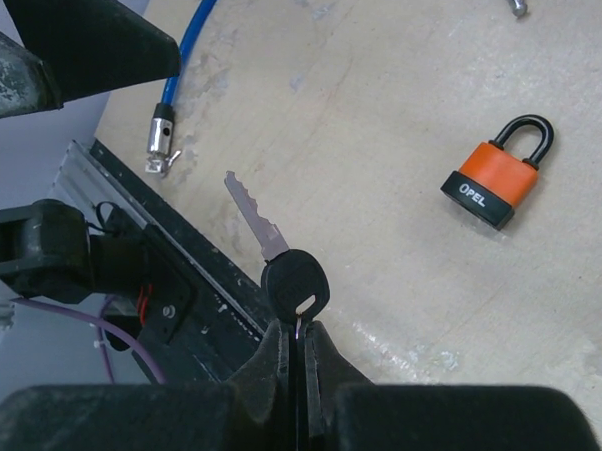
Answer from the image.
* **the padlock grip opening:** 4.2 cm
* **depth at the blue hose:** 51.5 cm
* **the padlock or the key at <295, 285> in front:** the key
